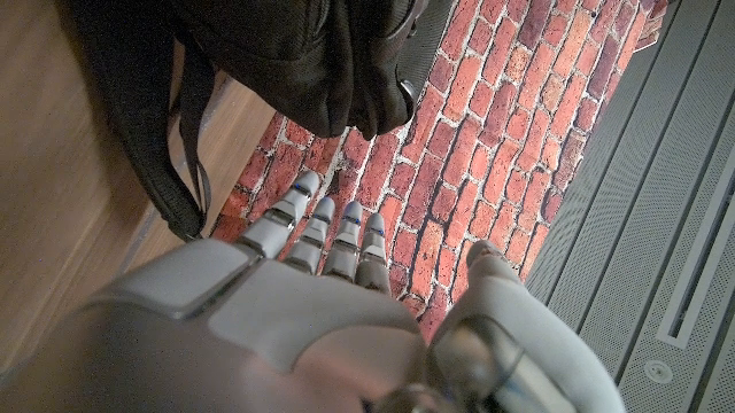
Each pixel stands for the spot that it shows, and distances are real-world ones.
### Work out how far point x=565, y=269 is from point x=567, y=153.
95.4 cm

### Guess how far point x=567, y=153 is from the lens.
79.0 cm

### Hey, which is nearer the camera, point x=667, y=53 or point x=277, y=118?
point x=277, y=118

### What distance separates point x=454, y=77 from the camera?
69.4 cm

